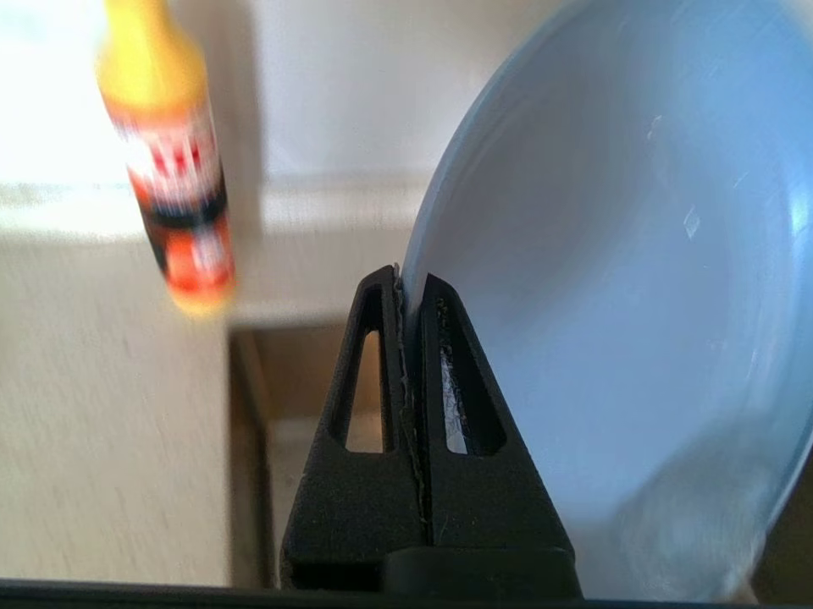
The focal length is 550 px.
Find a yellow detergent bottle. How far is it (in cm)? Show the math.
Pixel: (171, 160)
Edges: (125, 162), (216, 147)
Span in pixels = √((216 - 125)² + (162 - 147)²) = 92 px
Real span ≈ 5.4 cm
Depth = focal length · real span / span in pixels = 550 · 5.4 / 92 = 32.3 cm
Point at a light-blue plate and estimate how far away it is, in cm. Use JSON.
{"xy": [640, 280], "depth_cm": 18.2}
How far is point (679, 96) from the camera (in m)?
0.162
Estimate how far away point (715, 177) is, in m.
0.180
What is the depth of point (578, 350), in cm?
17.9
